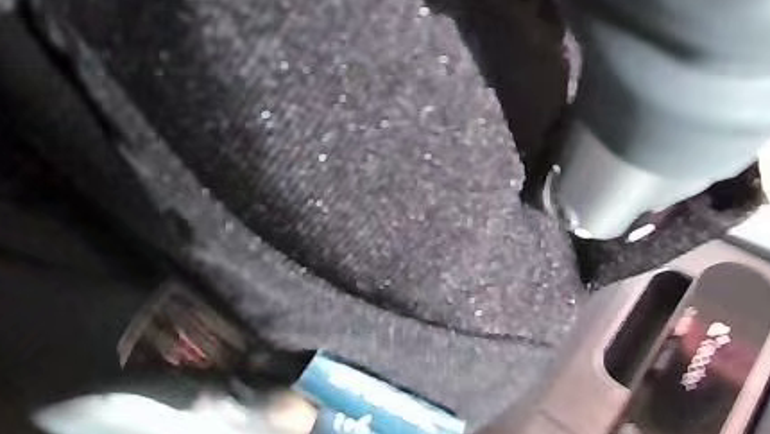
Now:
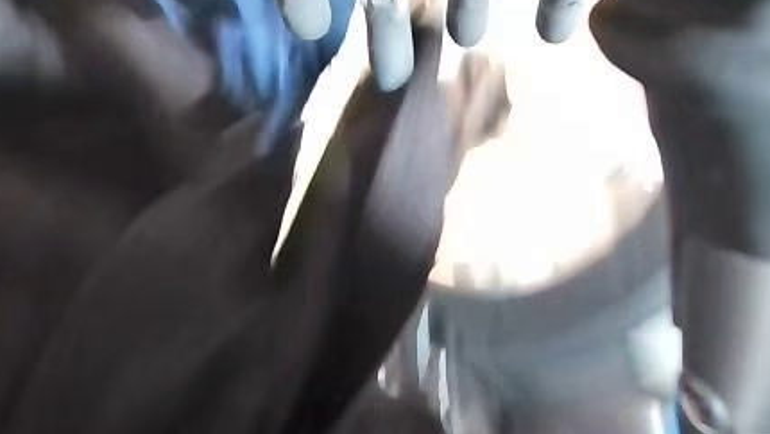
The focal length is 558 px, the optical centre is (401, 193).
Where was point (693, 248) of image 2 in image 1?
on the gripper
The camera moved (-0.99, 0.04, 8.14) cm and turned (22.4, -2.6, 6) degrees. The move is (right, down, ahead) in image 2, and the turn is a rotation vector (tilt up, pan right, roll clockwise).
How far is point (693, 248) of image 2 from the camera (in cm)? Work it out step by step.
Same point in image 1: it moves with the camera, so can't triangulate
Depth ≈ 6.5 cm
